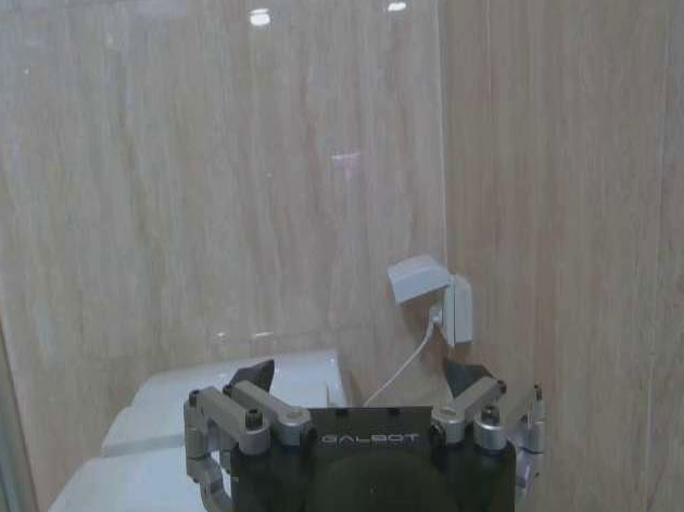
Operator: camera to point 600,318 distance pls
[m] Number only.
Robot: 0.366
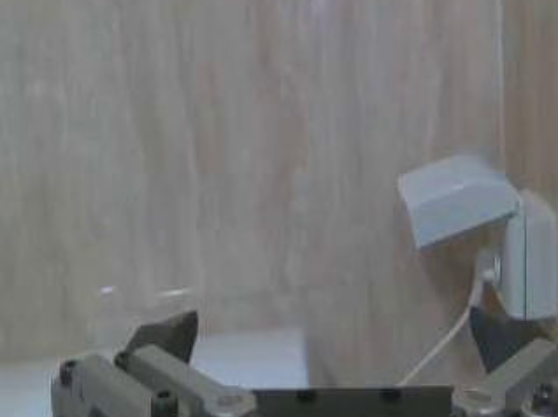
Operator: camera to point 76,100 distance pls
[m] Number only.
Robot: 0.721
